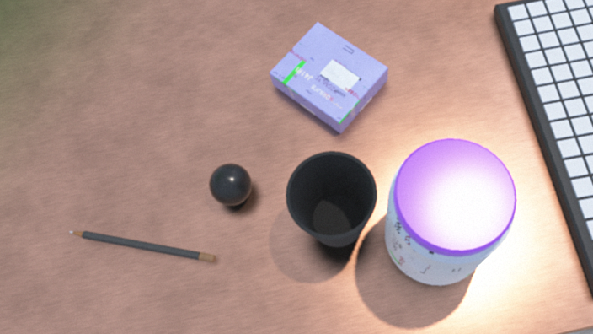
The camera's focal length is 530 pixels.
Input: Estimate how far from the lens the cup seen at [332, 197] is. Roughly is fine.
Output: 50 centimetres
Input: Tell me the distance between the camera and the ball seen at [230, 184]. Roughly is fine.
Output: 48 centimetres
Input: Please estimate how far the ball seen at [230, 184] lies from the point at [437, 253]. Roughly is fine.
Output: 20 centimetres
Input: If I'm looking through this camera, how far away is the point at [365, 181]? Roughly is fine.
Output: 44 centimetres
